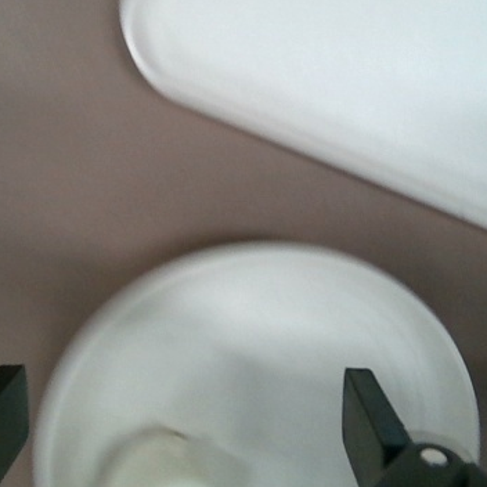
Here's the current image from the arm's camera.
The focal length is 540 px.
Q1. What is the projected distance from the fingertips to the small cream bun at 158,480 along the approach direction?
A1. About 67 millimetres.

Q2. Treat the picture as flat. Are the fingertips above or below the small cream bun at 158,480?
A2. The fingertips appear above the small cream bun at 158,480 in the picture.

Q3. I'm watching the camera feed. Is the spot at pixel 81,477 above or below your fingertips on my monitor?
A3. The spot at pixel 81,477 appears below the fingertips in the image.

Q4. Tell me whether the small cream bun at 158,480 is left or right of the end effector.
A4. From what I can see, left.

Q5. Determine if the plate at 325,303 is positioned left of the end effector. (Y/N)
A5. N

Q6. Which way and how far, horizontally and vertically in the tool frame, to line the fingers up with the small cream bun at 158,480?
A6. The gripper should go 17 millimetres to the left and 70 millimetres down.

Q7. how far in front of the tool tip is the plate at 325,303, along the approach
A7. 78 millimetres or so.

